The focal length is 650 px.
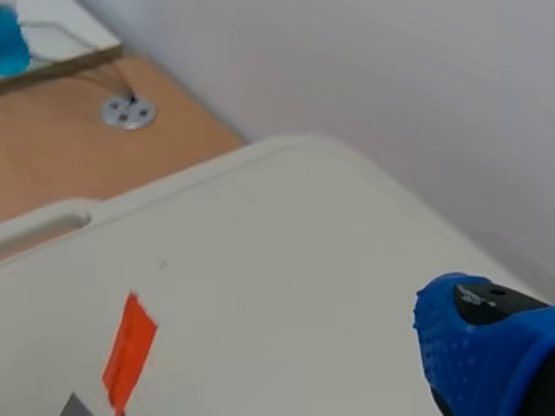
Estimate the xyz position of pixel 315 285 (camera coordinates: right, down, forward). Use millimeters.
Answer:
(24, 51, 428)

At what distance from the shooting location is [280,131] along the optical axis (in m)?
0.821

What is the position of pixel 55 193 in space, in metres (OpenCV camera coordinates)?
(-0.264, -0.018, 0.756)

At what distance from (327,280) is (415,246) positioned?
76 millimetres

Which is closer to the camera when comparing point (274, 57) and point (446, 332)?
point (446, 332)

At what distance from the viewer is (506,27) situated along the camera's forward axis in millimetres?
555

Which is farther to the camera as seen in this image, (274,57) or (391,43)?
(274,57)

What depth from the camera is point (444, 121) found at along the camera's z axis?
63.1 centimetres

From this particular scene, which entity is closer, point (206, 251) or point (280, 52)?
point (206, 251)

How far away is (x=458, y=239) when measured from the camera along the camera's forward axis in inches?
18.92

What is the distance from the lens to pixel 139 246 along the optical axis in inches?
16.91

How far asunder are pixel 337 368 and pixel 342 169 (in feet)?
0.607

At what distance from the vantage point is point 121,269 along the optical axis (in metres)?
0.412

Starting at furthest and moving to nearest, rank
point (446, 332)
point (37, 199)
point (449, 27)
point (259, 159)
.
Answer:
1. point (37, 199)
2. point (449, 27)
3. point (259, 159)
4. point (446, 332)

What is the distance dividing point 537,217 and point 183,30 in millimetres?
533

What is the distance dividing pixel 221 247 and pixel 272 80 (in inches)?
15.85

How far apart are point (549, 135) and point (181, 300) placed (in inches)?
13.40

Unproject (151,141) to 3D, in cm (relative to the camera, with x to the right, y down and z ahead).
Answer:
(-16.5, -8.6, 85.1)

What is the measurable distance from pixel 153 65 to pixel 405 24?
18.34 inches

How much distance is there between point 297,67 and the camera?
2.488 ft

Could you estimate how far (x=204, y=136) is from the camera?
87.4 centimetres

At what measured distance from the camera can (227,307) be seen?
15.96 inches

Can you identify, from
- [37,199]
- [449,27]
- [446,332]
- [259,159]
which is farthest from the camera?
[37,199]
